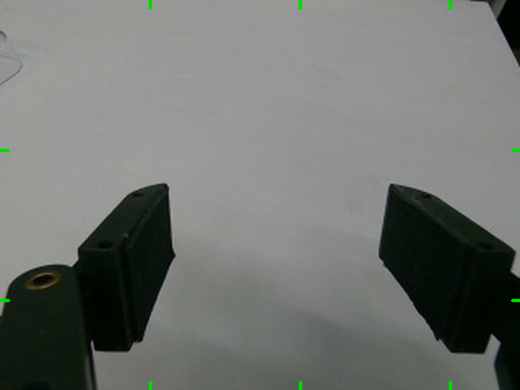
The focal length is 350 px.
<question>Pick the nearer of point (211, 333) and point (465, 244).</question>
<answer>Pretty sure it's point (465, 244).</answer>
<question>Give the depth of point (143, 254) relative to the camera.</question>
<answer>Roughly 3.0 inches.</answer>
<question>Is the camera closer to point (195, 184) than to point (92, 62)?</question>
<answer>yep</answer>
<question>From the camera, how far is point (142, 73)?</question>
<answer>9.1 inches.</answer>
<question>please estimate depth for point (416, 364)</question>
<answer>Roughly 4.5 inches from the viewpoint.</answer>
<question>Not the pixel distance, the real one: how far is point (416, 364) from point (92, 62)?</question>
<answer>I get 10.1 inches.</answer>
